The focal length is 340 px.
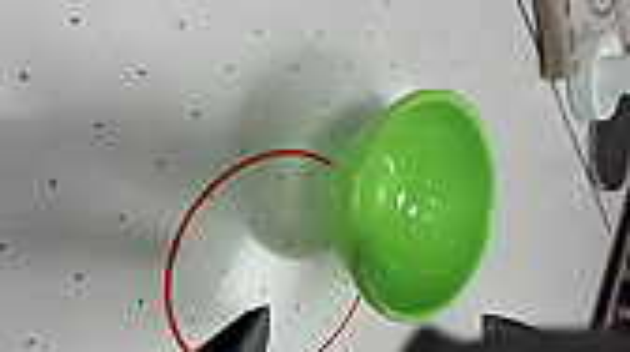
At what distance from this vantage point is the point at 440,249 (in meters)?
0.205

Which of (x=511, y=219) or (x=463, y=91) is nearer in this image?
(x=463, y=91)

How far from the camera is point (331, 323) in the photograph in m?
0.208

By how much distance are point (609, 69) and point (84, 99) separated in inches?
19.40

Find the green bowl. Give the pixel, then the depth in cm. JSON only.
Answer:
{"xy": [414, 200], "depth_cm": 21.2}

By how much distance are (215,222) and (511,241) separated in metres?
0.302

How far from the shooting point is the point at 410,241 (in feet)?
0.680

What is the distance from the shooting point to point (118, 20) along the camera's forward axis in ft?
0.427

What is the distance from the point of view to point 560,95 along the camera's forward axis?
1.243 ft

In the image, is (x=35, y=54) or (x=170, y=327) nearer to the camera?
(x=35, y=54)

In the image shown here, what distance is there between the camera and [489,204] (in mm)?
199

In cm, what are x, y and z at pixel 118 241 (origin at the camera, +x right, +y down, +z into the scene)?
(-7.9, 2.6, 13.7)

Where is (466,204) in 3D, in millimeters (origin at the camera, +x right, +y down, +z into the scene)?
(91, 17, 205)

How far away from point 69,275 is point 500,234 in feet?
1.090

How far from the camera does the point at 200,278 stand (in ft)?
0.519

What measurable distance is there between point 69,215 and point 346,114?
0.465 feet

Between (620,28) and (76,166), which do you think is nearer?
(76,166)

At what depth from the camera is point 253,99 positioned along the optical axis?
165 mm
